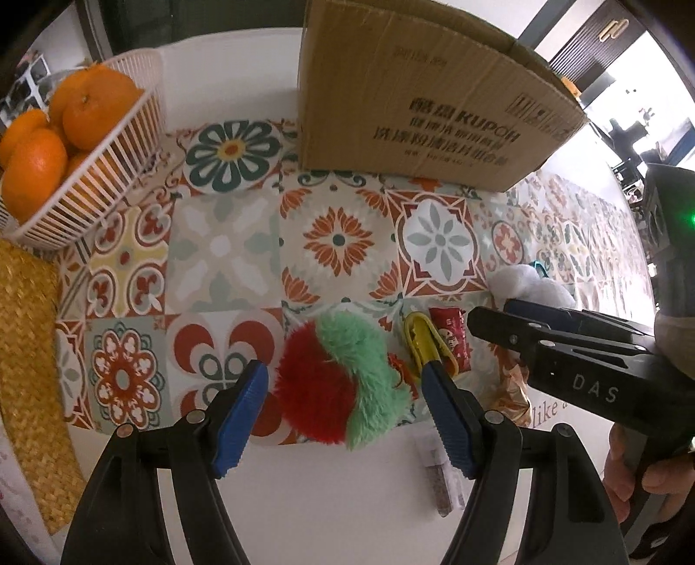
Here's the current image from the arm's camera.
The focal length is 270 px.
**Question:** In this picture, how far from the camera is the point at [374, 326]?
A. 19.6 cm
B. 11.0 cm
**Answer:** A. 19.6 cm

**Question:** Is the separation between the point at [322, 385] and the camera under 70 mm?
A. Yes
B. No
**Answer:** B. No

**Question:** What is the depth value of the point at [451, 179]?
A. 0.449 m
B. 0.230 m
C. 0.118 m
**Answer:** B. 0.230 m

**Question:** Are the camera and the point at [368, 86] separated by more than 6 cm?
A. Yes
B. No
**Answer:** A. Yes

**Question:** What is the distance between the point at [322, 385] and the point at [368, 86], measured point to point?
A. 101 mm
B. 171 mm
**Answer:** B. 171 mm

